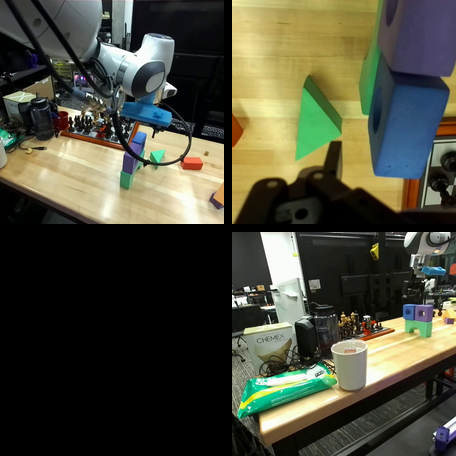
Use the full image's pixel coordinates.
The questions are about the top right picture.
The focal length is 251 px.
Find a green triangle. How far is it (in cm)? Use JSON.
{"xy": [315, 127], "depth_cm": 29.1}
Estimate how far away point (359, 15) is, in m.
0.269
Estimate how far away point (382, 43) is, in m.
0.178
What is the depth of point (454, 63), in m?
0.143
